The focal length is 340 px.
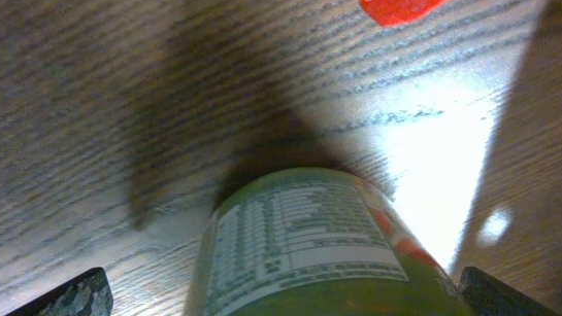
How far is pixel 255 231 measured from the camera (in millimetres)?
74

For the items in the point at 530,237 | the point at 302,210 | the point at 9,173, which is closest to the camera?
the point at 302,210

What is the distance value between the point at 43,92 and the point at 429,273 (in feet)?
0.336

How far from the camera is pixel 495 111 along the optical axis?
3.94 inches

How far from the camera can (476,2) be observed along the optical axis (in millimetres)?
88

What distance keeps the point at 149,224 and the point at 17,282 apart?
51 millimetres

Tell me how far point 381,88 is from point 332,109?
0.015 metres

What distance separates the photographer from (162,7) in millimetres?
83

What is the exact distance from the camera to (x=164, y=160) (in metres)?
0.098

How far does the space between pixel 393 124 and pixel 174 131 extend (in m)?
0.064

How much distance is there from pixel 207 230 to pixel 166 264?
0.085 feet

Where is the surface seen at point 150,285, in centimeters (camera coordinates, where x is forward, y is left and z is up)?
(11.6, 4.5, -4.4)

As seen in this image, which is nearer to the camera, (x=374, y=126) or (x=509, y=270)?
(x=374, y=126)

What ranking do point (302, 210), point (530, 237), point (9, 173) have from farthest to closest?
1. point (530, 237)
2. point (9, 173)
3. point (302, 210)

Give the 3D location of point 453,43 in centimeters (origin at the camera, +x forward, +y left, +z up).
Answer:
(9.2, -4.8, 3.2)

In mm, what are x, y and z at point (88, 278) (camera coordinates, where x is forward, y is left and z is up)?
(82, 48, -30)

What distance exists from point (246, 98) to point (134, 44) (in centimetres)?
3.1

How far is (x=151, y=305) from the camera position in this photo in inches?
4.68

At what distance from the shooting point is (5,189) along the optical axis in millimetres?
98

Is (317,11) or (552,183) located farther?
(552,183)

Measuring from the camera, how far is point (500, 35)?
0.300ft

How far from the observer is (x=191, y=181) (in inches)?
4.00

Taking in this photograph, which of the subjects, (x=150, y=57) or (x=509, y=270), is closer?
(x=150, y=57)
